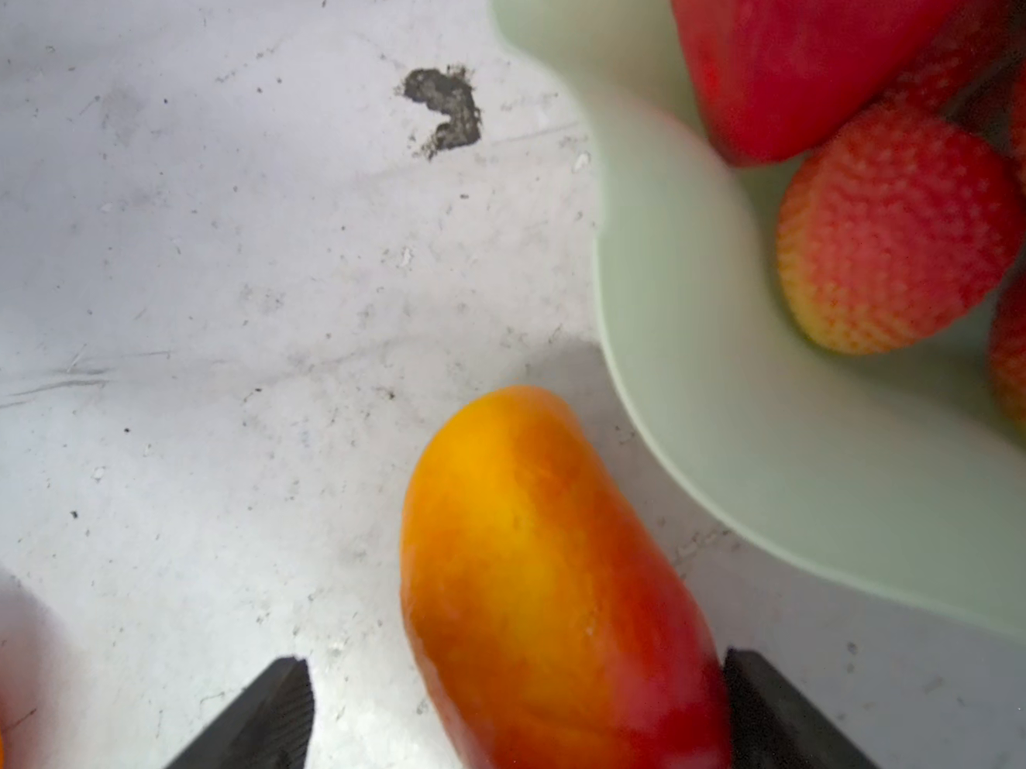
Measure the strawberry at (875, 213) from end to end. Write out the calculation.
True span ≈ 3.4 cm
Endpoints: (819, 150), (964, 313)
Span in pixels = sqrt((964 - 819)^2 + (313 - 150)^2) = 218 px
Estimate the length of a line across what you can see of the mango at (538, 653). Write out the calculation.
True span ≈ 4.7 cm
Endpoints: (435, 706), (681, 582)
Span in pixels = sqrt((681 - 435)^2 + (706 - 582)^2) = 275 px
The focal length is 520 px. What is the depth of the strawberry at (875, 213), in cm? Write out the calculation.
Distance = focal length * true span / span in pixels = 520 * 3.4 / 218 = 8.1 cm
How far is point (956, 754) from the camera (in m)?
0.101
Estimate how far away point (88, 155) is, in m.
0.182
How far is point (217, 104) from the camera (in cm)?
17.3
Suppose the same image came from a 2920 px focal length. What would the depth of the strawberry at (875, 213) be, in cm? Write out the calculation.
Distance = focal length * true span / span in pixels = 2920 * 3.4 / 218 = 45.5 cm
